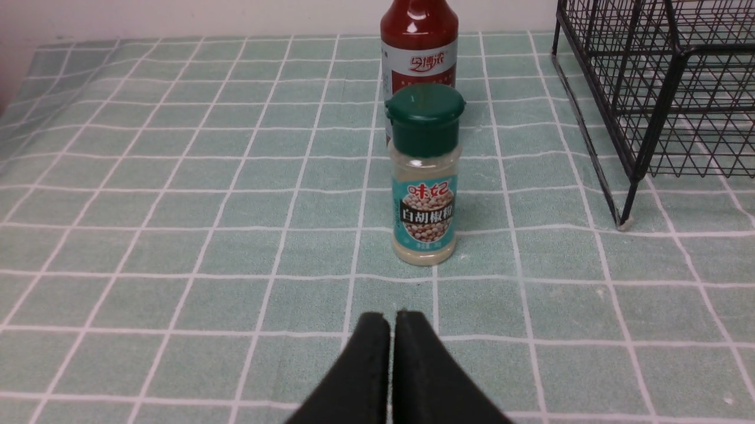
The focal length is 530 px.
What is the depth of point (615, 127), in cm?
33.0
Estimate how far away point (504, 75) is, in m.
0.47
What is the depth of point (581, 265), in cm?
30.7
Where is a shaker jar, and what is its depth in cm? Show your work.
Location: (426, 105)
Edge pixels: (392, 174), (457, 174)
Span in pixels = 457 - 392 = 65 px
Actual span ≈ 3.4 cm
Distance from the camera = focal length · actual span / span in pixels = 530 · 3.4 / 65 = 27.7 cm
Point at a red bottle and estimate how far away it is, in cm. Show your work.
Location: (420, 21)
Edge pixels: (381, 50), (456, 50)
Span in pixels = 456 - 381 = 75 px
Actual span ≈ 4.8 cm
Distance from the camera = focal length · actual span / span in pixels = 530 · 4.8 / 75 = 33.9 cm
